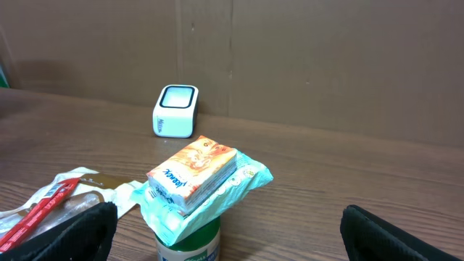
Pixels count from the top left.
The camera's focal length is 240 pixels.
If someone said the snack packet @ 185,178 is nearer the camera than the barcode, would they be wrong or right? Right
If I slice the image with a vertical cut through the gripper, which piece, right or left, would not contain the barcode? Right
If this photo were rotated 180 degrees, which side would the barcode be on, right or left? Right
